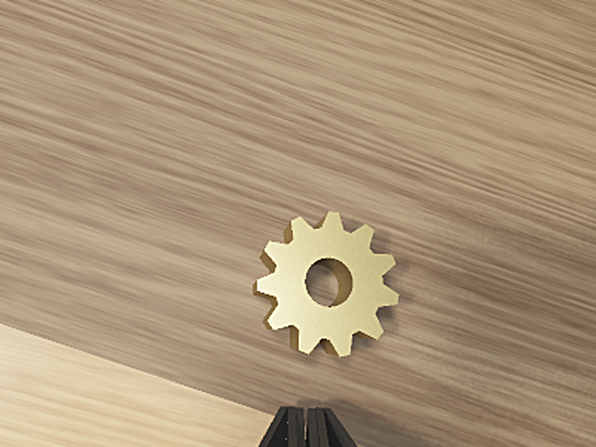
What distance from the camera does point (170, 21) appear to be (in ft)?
0.498

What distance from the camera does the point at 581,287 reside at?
15.5cm

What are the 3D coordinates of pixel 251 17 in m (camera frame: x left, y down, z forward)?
(0.013, -0.059, 0.156)

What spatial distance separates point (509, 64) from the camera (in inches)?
6.49

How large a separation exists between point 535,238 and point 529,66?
52 mm

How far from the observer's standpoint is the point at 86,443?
5.12 inches

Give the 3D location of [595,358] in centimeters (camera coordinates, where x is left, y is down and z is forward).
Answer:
(-7.8, 3.5, 15.2)

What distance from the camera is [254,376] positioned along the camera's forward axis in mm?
138

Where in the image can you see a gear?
(348, 273)

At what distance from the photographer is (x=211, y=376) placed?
0.447ft

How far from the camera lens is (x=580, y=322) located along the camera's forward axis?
6.03 inches

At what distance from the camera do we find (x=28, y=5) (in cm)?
14.6
